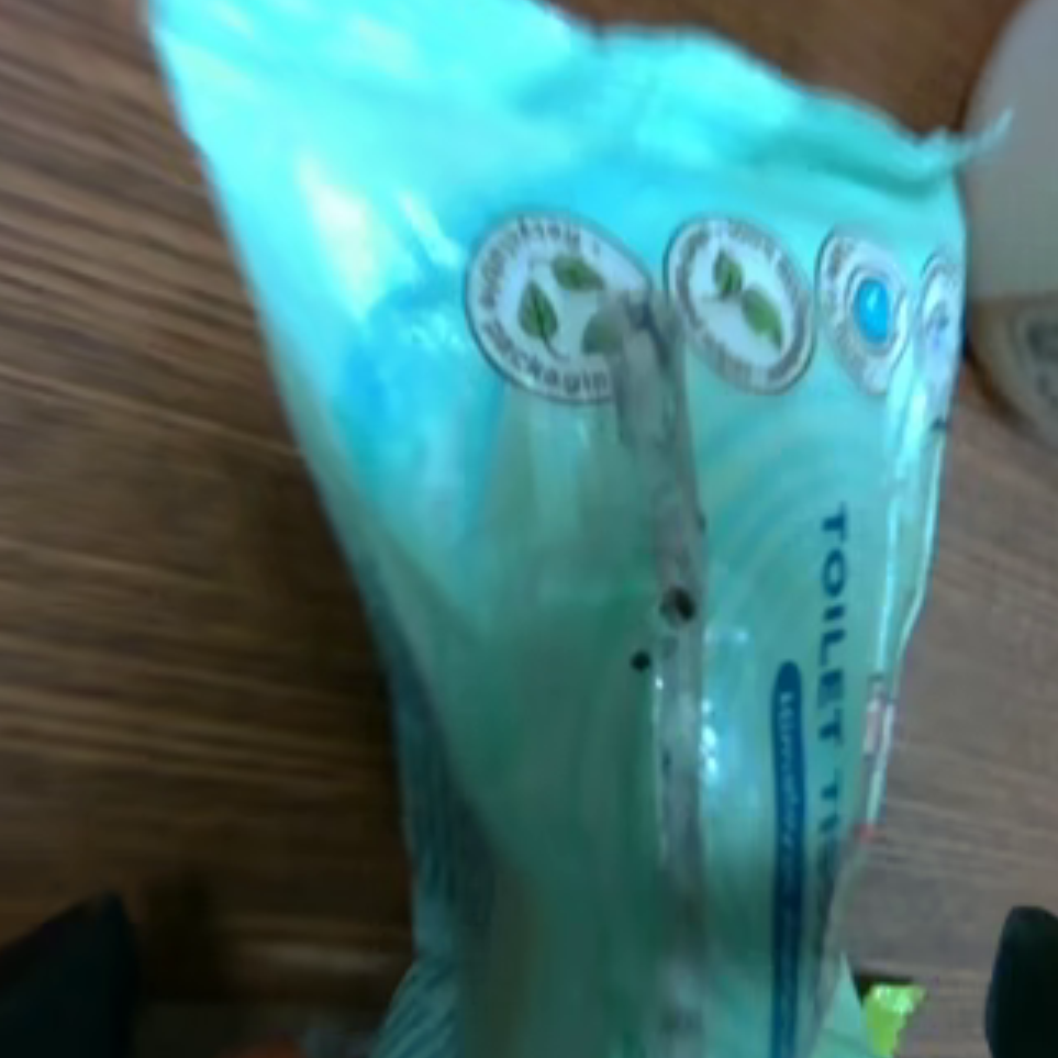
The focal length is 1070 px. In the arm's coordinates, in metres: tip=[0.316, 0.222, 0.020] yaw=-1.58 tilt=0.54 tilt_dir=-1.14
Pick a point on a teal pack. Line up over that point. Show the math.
Teal pack: pixel (565, 519)
Where the gripper would land: (558, 955)
Error right in the image: about 0.004 m
Error up in the image: about 0.038 m
Image right, in the arm's axes = (cos(yaw), sin(yaw)) = (cos(-1.58), sin(-1.58)) = (-0.009, -1.000)
Image up, in the arm's axes = (-sin(yaw), cos(yaw)) = (1.000, -0.009)
Move = error right * image right + error up * image up = 0.004 * (-0.009, -1.000) + 0.038 * (1.000, -0.009) = (0.038, -0.004) m
Goal = tip + move = (0.316, 0.222) + (0.038, -0.004) = (0.354, 0.218) m
Distance to move = sqrt(0.038^2 + (-0.004)^2) = 0.038 m
Lined up already (within 0.02 m)? 0.038 >= 0.02, so no
